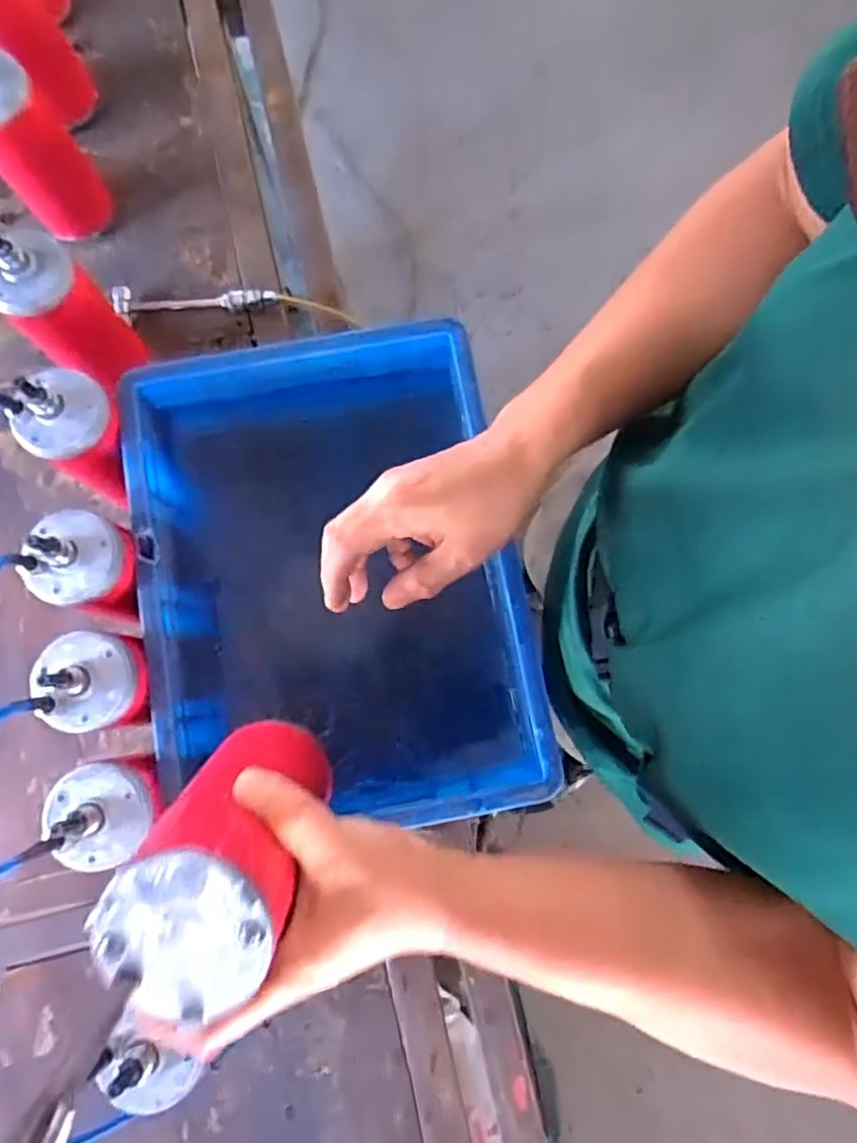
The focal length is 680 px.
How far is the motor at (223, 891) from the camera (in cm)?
36.7
